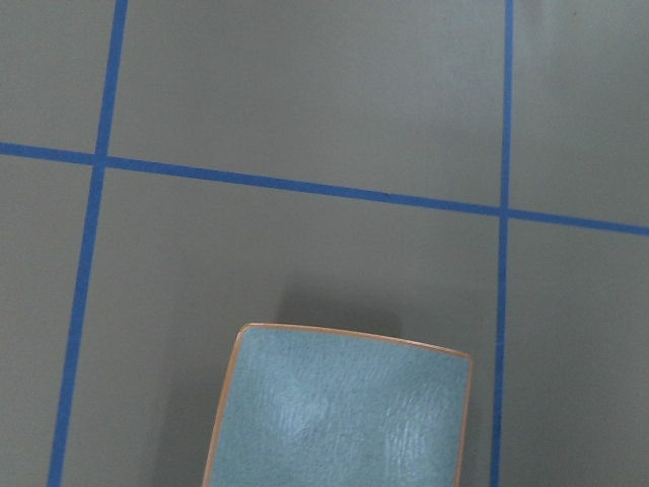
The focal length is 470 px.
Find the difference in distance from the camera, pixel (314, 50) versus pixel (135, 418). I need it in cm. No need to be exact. around 7 cm
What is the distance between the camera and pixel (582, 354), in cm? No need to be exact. around 52 cm
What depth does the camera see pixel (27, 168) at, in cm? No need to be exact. around 40 cm
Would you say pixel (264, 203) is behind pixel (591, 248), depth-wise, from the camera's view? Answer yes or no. no
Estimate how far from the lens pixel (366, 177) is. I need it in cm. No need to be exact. around 48 cm
